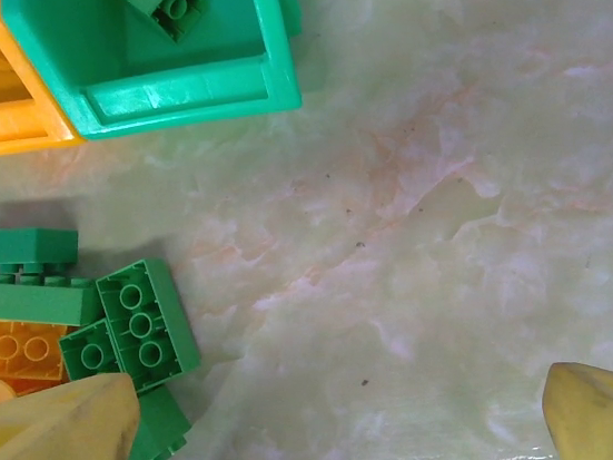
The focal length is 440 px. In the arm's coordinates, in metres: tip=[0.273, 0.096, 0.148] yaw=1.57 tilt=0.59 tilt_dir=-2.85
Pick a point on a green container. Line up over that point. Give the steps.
Green container: pixel (99, 2)
Going straight down, the gripper lands at: (387, 322)
Gap right in the image ≈ -0.152 m
Gap up in the image ≈ 0.180 m
Image right, in the arm's axes = (cos(yaw), sin(yaw)) = (cos(1.57), sin(1.57)) = (0.001, 1.000)
Image up, in the arm's axes = (-sin(yaw), cos(yaw)) = (-1.000, 0.001)
Move = gap right × image right + gap up × image up = -0.152 × (0.001, 1.000) + 0.180 × (-1.000, 0.001) = (-0.180, -0.152) m
New position = tip + move = (0.273, 0.096) + (-0.180, -0.152) = (0.093, -0.056) m
Distance to move = √((-0.180)² + (-0.152)²) = 0.236 m
Lined up before the move (within 0.02 m)? 0.236 ≥ 0.02, so no
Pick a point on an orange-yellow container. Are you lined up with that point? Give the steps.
Orange-yellow container: pixel (18, 118)
Going straight down, the gripper lands at: (387, 322)
Gap right in the image ≈ -0.186 m
Gap up in the image ≈ 0.110 m
Image right, in the arm's axes = (cos(yaw), sin(yaw)) = (cos(1.57), sin(1.57)) = (0.001, 1.000)
Image up, in the arm's axes = (-sin(yaw), cos(yaw)) = (-1.000, 0.001)
Move = gap right × image right + gap up × image up = -0.186 × (0.001, 1.000) + 0.110 × (-1.000, 0.001) = (-0.110, -0.186) m
New position = tip + move = (0.273, 0.096) + (-0.110, -0.186) = (0.163, -0.090) m
Distance to move = √((-0.110)² + (-0.186)²) = 0.216 m
Lined up (within 0.02 m)? 0.216 ≥ 0.02, so no
